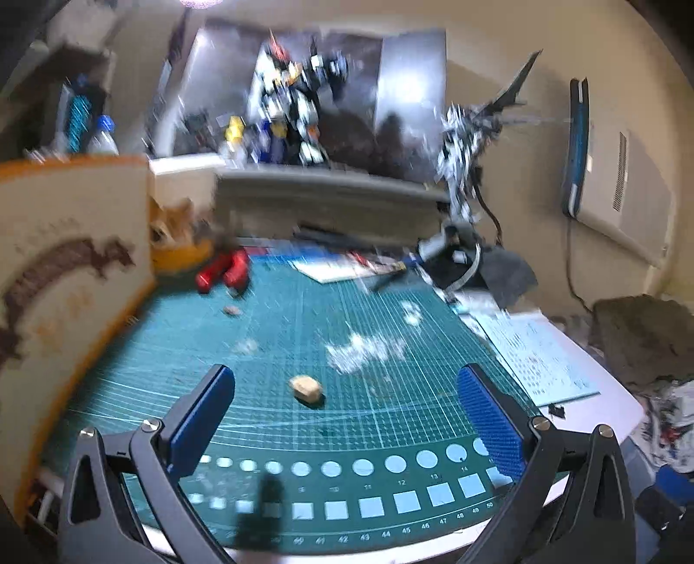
| the small tan block at pixel [307, 389] depth | 15.5 cm |
| nearer the camera, the dog-print tub at pixel [178, 234] or the blue sheet at pixel [533, 351] | the blue sheet |
| the grey cloth at pixel [508, 275]–the green cutting mat at pixel [303, 329] distance | 29.5 cm |
| the point at [202, 352] vs the point at [395, 450] closest | the point at [395, 450] |
| farther-by the point at [465, 317] vs the green cutting mat at pixel [303, 329] | 6.2 cm |
| viewer distance to the point at [127, 359] | 15.1 cm |
| the grey cloth at pixel [508, 275] depth estimate | 33.6 cm |
